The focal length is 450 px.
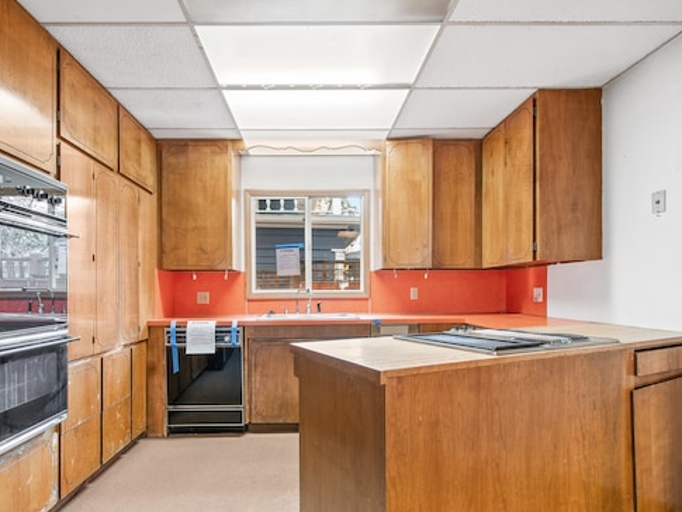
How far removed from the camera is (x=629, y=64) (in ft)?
8.68

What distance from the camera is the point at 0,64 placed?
1737 mm

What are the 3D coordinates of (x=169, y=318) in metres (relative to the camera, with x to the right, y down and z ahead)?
(-1.45, 0.53, 3.66)

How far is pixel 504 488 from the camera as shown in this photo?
58.5 inches

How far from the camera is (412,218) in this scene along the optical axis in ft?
12.7

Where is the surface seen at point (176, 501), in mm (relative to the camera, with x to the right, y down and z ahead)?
(-880, 1310, 2304)

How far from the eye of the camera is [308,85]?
2827 mm

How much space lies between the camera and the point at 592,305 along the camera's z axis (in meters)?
3.04

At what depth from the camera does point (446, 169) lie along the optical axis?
3.95 metres

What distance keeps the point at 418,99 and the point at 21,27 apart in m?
2.25

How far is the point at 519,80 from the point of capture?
2.82 meters

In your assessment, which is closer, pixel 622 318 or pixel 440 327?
pixel 622 318

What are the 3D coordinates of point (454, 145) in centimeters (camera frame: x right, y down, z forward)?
(96, -94, 395)

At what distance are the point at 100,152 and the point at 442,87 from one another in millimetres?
2138

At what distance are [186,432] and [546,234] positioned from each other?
2.92 m

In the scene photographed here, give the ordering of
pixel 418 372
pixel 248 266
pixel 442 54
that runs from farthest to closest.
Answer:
pixel 248 266 > pixel 442 54 > pixel 418 372

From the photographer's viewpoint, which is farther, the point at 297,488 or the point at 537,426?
the point at 297,488

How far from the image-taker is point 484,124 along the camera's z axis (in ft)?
11.7

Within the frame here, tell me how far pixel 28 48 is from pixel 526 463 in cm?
263

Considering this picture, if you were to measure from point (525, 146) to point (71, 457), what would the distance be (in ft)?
10.8

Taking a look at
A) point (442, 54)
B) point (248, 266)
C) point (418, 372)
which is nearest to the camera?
point (418, 372)

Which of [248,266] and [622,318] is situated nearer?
[622,318]

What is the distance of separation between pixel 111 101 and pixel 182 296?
1809mm
